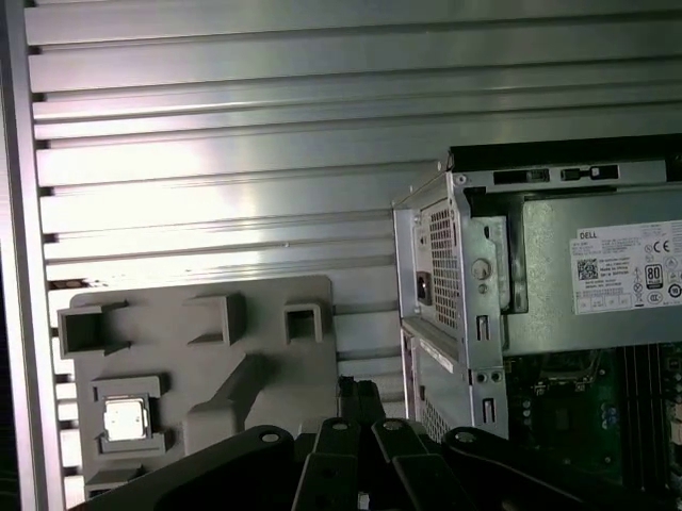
A list of the two items meant to run from left to right was accidentally written right to left. Which item heads that mistaken list, the cpu or the grey fixture?
[A] the cpu
[B] the grey fixture
B
If this photo were flipped vertically, which side would the cpu be on, right or left?
[A] left
[B] right
A
